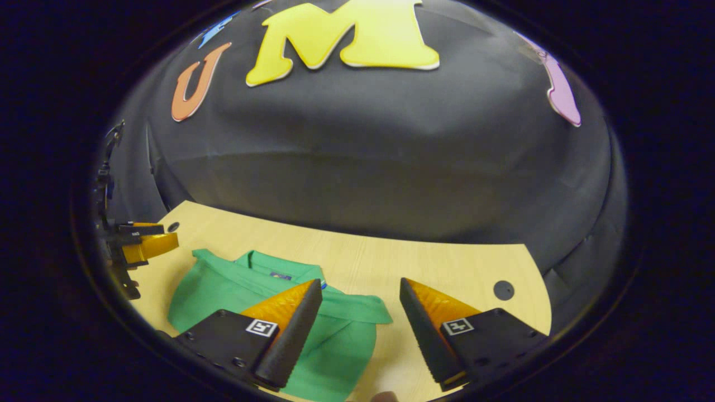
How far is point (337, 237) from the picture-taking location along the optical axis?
36.1cm

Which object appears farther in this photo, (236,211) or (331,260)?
(236,211)

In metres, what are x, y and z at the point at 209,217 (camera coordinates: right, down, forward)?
(-0.432, 0.040, 0.391)

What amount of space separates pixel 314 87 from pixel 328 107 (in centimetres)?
5.1

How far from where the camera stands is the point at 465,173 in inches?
10.07

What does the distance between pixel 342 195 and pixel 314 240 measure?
118 millimetres

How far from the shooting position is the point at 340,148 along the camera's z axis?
0.276 m

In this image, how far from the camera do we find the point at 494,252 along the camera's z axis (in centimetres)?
30.2

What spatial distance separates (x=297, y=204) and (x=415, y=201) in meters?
0.235

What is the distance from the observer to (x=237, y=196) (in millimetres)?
384

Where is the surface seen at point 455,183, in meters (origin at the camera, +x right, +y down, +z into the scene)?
(0.163, -0.041, 0.272)

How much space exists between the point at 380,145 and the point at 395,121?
48mm

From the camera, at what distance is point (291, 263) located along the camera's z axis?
282 millimetres

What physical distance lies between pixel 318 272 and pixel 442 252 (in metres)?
0.237

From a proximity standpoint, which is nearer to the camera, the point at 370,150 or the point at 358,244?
the point at 370,150

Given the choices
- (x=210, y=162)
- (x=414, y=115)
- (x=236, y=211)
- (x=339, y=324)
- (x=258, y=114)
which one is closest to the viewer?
(x=339, y=324)

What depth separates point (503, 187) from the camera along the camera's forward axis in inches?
9.97

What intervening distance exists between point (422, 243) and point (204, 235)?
0.516m

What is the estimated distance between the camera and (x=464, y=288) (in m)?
0.237

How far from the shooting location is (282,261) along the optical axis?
28.6cm

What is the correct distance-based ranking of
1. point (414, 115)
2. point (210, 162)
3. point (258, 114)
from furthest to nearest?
1. point (210, 162)
2. point (258, 114)
3. point (414, 115)

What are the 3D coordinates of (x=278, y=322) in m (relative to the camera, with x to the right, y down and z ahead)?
(-0.045, 0.075, 0.075)
